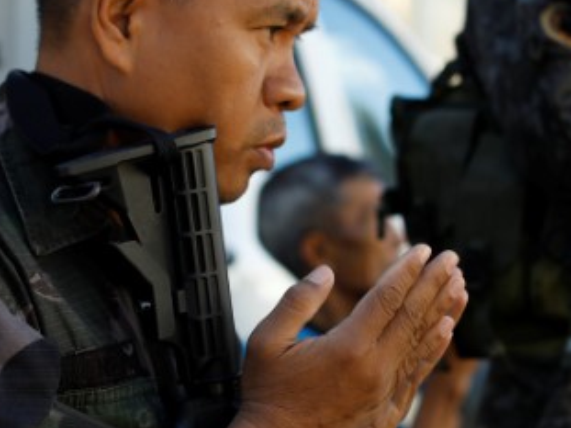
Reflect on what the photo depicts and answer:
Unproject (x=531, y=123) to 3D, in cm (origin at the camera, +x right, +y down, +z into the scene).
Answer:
(36, -13, 222)

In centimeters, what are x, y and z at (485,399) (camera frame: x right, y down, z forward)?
(32, 29, 242)

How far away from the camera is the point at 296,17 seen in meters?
1.58

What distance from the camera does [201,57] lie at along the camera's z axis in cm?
152

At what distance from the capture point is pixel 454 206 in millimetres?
2380

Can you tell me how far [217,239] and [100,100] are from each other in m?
0.18

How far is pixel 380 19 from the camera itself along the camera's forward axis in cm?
404

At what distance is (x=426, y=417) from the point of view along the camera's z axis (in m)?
2.77

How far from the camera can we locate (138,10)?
152 cm

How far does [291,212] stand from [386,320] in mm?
1669

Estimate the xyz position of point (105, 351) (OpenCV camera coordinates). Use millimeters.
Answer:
(-170, 130, 1449)

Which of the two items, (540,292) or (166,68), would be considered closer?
(166,68)

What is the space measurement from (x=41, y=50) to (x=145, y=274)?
291 millimetres

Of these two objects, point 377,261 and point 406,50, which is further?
point 406,50

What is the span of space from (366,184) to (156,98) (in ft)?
5.25

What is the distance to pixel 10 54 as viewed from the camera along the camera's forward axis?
2.92 m

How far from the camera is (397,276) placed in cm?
140

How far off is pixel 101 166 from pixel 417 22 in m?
11.4

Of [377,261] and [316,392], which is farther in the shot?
[377,261]

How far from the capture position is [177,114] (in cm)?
153

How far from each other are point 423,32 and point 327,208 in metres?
10.2

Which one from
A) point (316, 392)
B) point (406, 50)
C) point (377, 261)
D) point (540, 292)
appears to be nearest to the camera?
point (316, 392)

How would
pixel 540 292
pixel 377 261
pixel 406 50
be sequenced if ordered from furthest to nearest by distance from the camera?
pixel 406 50
pixel 377 261
pixel 540 292
